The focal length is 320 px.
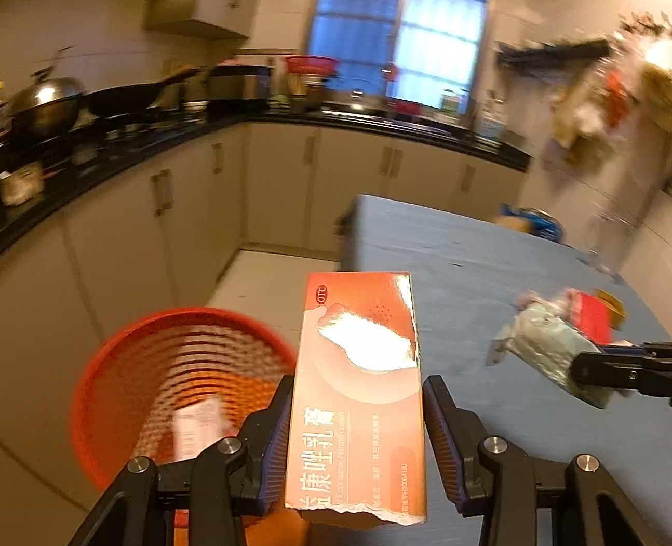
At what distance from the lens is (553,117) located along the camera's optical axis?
1053 millimetres

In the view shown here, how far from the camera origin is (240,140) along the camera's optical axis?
4.543 feet

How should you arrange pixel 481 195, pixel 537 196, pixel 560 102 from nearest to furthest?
pixel 560 102
pixel 537 196
pixel 481 195

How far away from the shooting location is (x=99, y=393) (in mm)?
212

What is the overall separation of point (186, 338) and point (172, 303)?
0.855 metres

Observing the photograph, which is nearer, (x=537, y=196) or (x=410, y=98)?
(x=537, y=196)

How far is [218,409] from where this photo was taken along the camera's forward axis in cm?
29.5

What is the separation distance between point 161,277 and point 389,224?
30.45 inches

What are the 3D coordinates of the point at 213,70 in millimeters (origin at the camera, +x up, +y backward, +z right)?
(1007, -1267, -623)

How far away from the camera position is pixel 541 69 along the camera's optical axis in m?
1.174

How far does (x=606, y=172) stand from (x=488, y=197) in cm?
73.0

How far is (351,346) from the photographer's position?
0.384ft

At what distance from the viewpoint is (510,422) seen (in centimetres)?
22.9

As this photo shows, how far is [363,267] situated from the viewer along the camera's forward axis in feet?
1.352

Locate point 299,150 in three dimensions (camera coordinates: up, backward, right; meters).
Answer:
(0.603, -1.484, -0.186)

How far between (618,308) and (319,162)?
1392 mm

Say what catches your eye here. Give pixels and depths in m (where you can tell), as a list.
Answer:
- long orange carton (360,396): 0.103 m
- red mesh basket (121,370)

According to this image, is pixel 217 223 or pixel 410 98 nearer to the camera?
pixel 217 223
